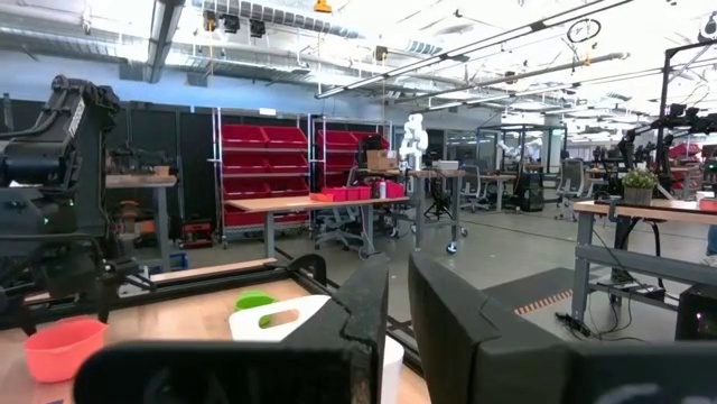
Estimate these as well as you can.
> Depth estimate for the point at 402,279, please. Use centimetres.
roughly 329.1 centimetres
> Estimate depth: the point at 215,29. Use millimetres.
roughly 4222 millimetres
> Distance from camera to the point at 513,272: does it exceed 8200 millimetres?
no
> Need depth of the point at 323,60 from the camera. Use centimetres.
roughly 503.3 centimetres
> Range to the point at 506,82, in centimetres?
roughly 545.4 centimetres
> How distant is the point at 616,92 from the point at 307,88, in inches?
roughly 182.4 inches
